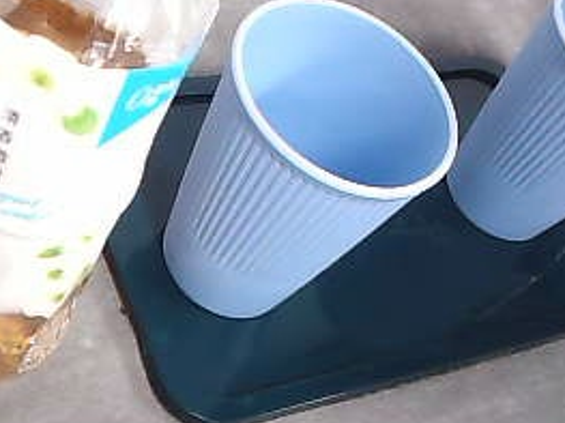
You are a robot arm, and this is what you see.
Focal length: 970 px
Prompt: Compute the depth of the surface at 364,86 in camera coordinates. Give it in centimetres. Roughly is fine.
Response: 36 centimetres.

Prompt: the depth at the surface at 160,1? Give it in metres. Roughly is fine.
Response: 0.22 metres.

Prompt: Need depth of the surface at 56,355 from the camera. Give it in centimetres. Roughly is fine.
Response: 35 centimetres.

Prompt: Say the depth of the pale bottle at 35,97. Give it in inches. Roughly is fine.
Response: 8 inches.

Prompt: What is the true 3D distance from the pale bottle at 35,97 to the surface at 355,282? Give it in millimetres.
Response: 230 millimetres.

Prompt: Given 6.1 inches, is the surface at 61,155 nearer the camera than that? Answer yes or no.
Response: No.

